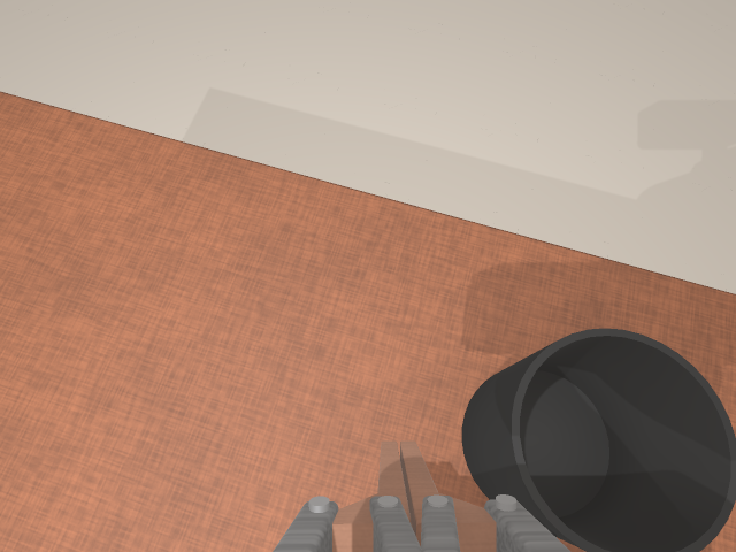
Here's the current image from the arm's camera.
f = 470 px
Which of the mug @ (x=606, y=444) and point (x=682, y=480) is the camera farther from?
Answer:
The mug @ (x=606, y=444).
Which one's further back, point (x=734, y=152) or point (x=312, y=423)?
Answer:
Point (x=734, y=152).
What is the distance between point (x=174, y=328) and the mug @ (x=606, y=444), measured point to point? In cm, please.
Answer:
Approximately 24.7 cm.
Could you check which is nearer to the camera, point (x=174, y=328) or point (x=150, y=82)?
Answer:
Point (x=174, y=328).
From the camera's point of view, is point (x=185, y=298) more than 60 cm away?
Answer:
No.
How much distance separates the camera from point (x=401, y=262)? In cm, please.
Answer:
Approximately 28.9 cm.
